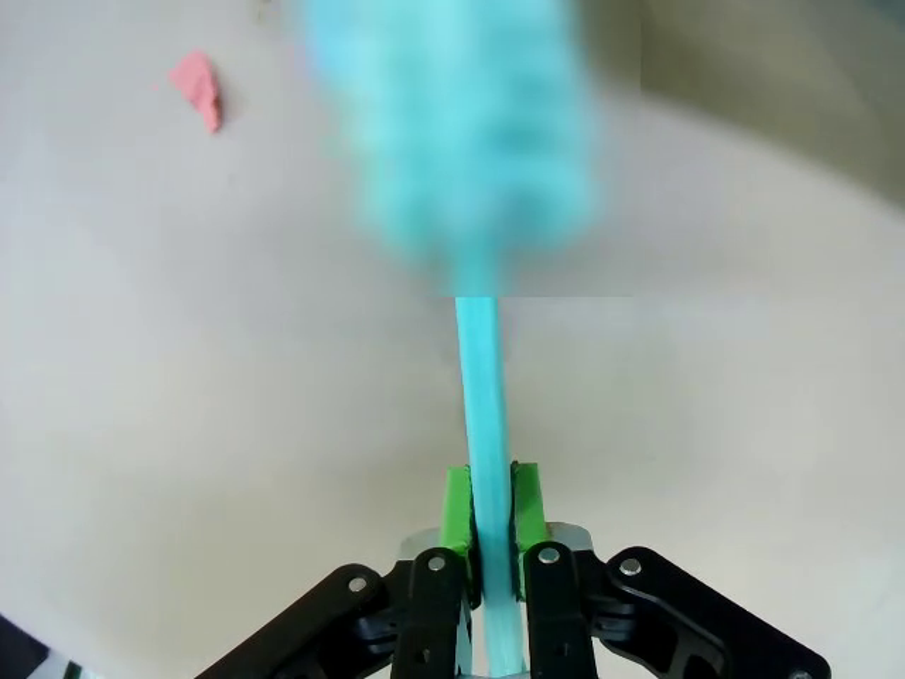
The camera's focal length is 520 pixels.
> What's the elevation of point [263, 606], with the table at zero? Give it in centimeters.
0.0
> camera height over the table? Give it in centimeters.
21.0
